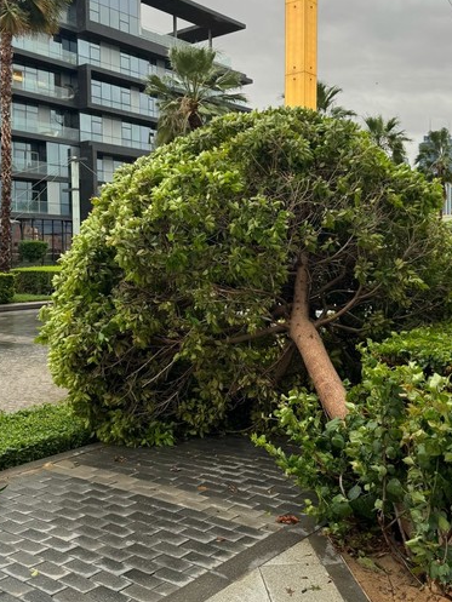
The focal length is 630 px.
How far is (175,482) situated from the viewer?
4.95 meters

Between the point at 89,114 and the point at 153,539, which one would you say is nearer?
the point at 153,539

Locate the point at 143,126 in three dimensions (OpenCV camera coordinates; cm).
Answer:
(-636, -1348, 4815)

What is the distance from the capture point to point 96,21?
43.3 metres

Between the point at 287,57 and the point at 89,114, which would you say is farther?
the point at 89,114

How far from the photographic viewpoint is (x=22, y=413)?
6.86m

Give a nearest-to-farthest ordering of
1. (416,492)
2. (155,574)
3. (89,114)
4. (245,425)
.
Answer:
(416,492)
(155,574)
(245,425)
(89,114)

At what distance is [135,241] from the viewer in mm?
4961

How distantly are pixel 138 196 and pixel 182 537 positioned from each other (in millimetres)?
2660

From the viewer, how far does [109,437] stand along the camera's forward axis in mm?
5813

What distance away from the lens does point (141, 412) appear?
5.88 meters

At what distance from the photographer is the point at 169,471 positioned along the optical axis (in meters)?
5.20

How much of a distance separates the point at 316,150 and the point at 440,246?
5.13 ft

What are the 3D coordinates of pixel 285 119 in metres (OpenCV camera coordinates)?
(0.54, -1.66, 5.70)

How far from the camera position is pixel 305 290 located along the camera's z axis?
5.90 metres

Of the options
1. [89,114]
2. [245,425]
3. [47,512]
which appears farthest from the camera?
[89,114]

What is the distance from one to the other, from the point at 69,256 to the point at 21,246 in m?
33.0

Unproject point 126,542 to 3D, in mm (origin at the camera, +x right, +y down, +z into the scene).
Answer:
(-603, 1457, 3904)

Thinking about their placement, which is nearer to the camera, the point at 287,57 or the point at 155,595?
the point at 155,595

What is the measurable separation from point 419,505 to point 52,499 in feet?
9.01

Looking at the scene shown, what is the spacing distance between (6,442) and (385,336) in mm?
3622

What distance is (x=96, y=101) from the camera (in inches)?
1731

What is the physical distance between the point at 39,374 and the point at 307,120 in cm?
636
